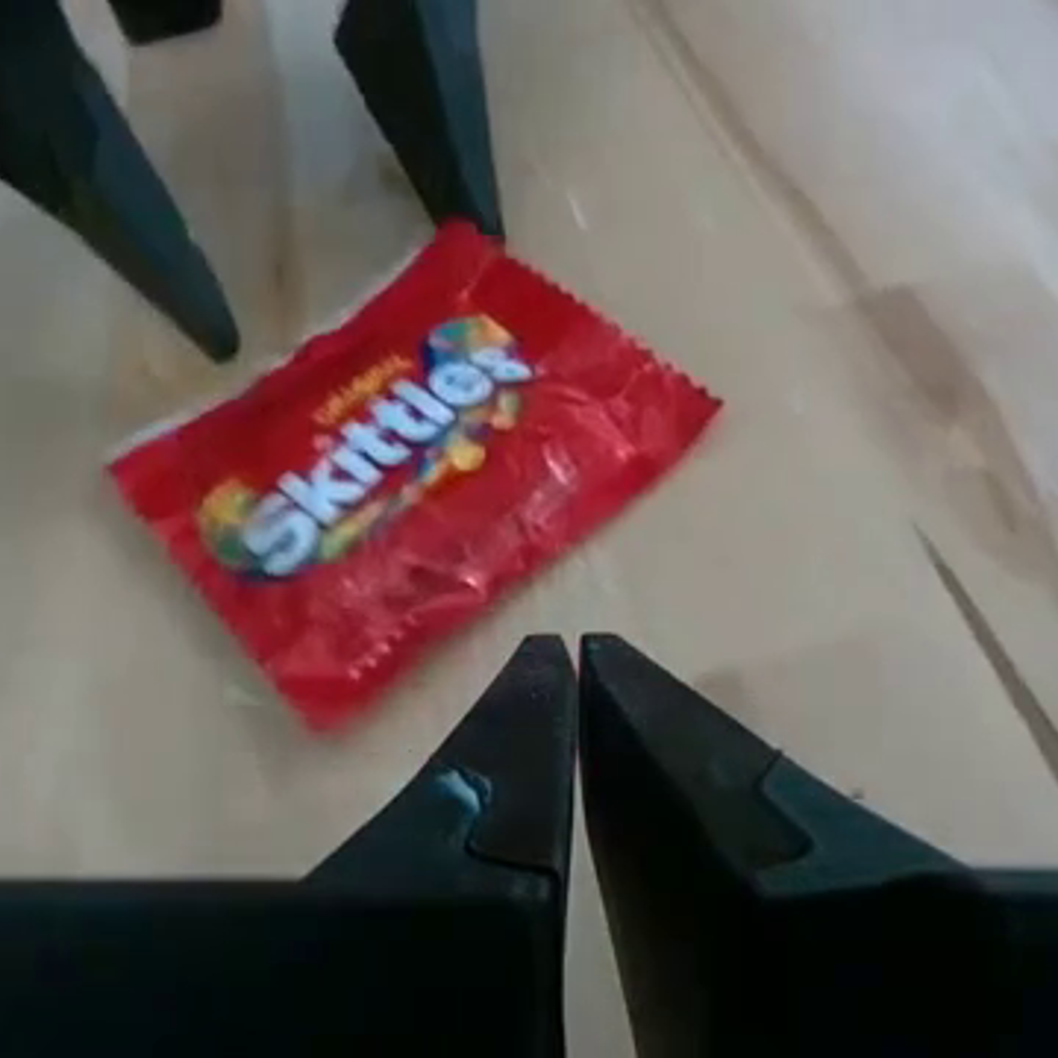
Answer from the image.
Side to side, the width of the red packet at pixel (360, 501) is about 3 in.
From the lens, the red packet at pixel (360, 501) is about 6 in away.
